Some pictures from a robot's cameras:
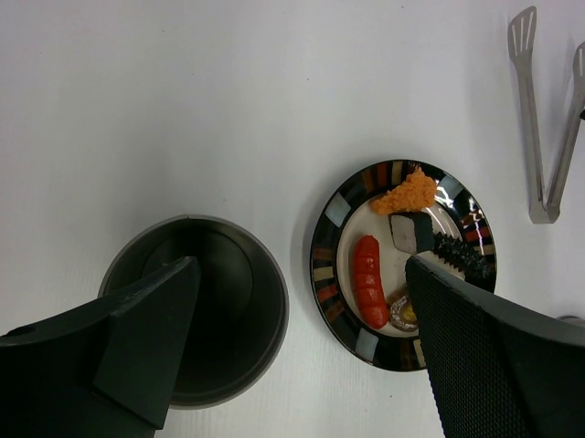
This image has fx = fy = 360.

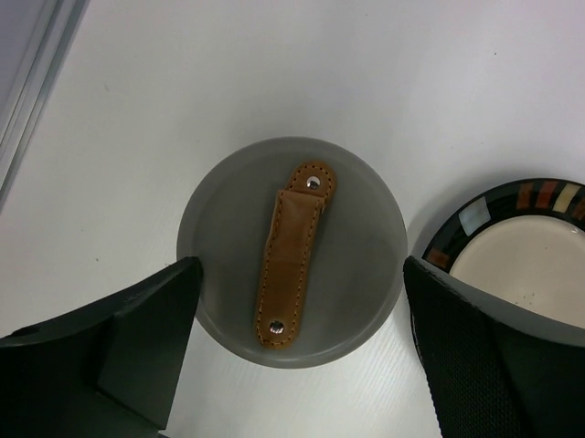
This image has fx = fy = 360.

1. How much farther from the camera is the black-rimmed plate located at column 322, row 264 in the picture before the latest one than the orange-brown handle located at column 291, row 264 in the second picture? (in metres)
0.199 m
